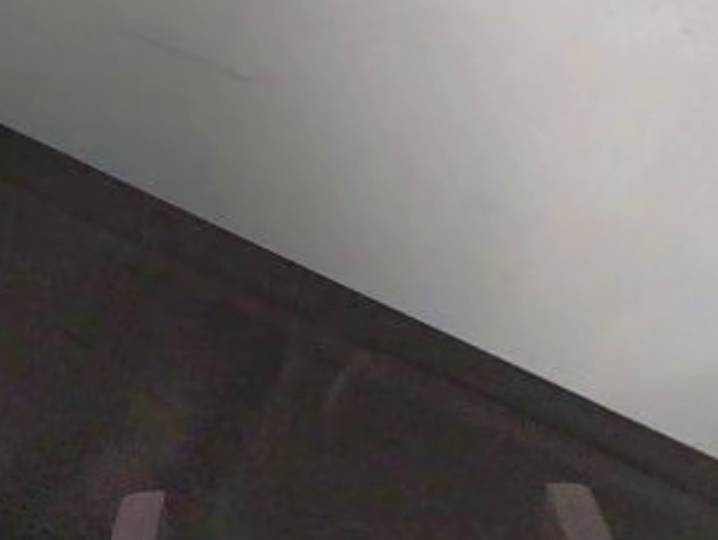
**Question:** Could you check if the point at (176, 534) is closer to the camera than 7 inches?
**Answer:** no

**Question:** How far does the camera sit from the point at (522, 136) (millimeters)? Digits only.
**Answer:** 679

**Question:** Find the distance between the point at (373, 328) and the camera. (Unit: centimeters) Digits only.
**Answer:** 40.4

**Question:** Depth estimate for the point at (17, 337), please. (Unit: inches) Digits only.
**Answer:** 13.0

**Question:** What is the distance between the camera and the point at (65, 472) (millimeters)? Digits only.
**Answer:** 291

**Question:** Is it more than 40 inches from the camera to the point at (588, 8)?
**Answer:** no

